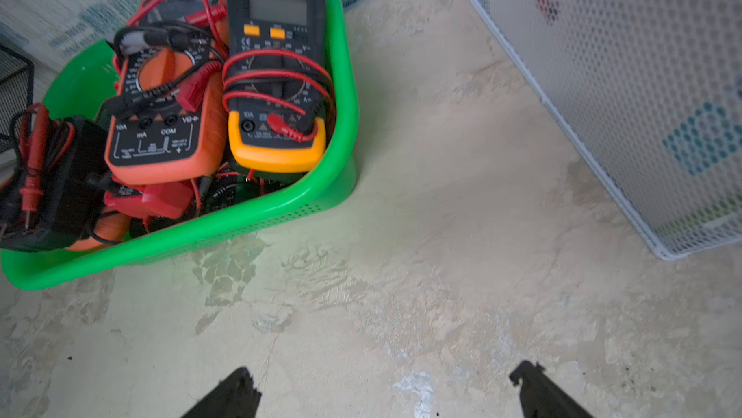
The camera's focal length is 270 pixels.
Q: The gripper needs to line up with the yellow ANENG multimeter located at column 277, row 101; what side-to-side move does that take?
(1) 0.075 metres to the right
(2) 0.075 metres to the left
A: 2
Q: Forward distance along the tool axis, fingertips to the yellow ANENG multimeter located at column 277, row 101?
(1) 0.408 metres
(2) 0.140 metres
(3) 0.696 metres
(4) 0.239 metres
A: 2
